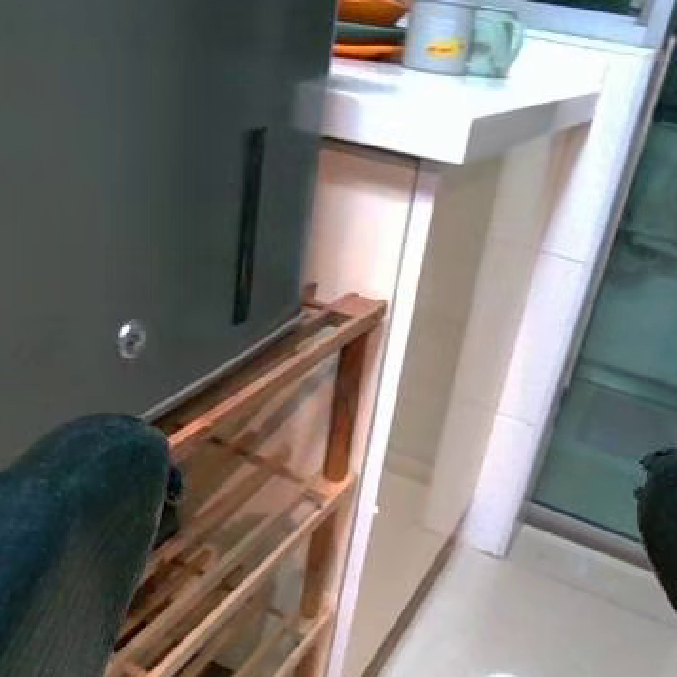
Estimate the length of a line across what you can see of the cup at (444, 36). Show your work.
Physical span: about 7.7 cm
Opposite edges: (407, 31), (471, 40)
Span in the image = sqrt((471 - 407)^2 + (40 - 31)^2) = 65 px
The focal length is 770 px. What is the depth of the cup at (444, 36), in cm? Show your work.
Depth = focal length * physical span / span in the image = 770 * 7.7 / 65 = 91.2 cm
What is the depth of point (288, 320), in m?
0.554
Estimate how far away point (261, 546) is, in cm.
68.1
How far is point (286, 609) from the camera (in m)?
0.815
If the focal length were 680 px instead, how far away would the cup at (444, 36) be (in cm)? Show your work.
Depth = focal length * physical span / span in the image = 680 * 7.7 / 65 = 80.6 cm
